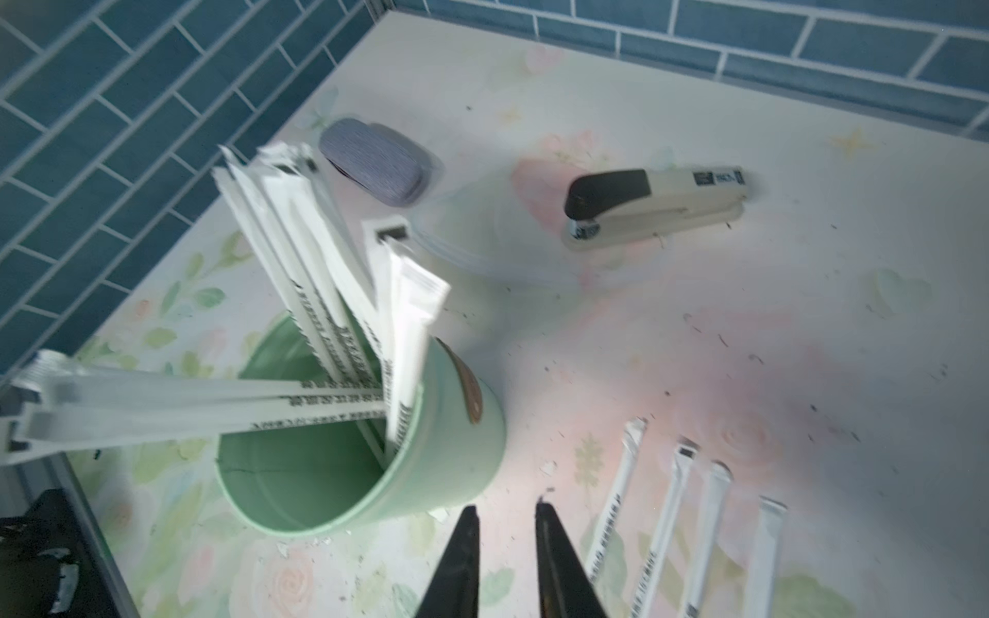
**Suppose the image is rotated 180 degrees. Which of the mint-green cup or the grey pouch would end up nearer the top edge?**
the mint-green cup

**Sorting the image centre and the mint-green cup by x ascending, which comes first, the object or the centre?**
the object

**Imagine walking toward the camera from a point far beyond both objects along its line of sight. Which would you reach second, the mint-green cup or the grey pouch?**
the mint-green cup

**To wedge a folded napkin into the gap between the mint-green cup and the stapler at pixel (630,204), which side of the stapler should it go against, from the camera's view: right or left?**
left

**Using top-left origin pixel coordinates, which of the mint-green cup or the grey pouch has the minimum vertical coordinate?**
the grey pouch

**Counting items across the picture from one side, which side, right or left, should you count from for the grey pouch to be counted before the stapler?**
left

